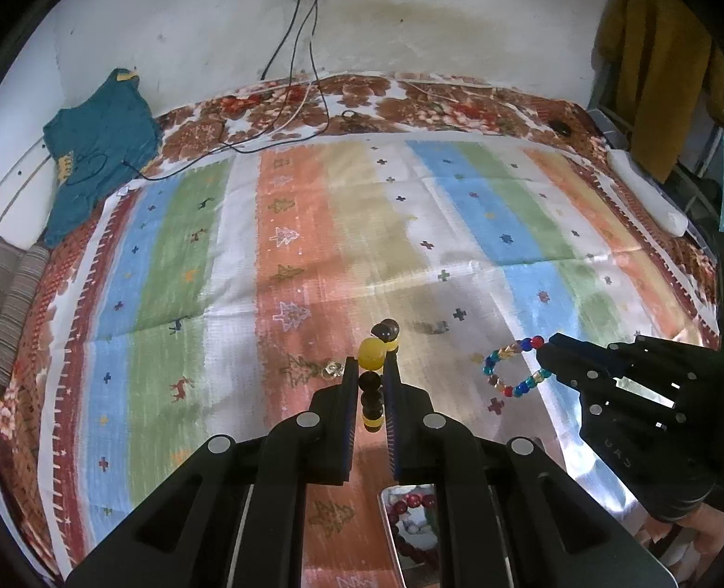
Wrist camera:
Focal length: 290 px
(1) Distance from camera: which is greater, point (467, 442) or the striped cloth at (317, 250)?
Solution: striped cloth at (317, 250)
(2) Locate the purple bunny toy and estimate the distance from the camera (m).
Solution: no purple bunny toy in this image
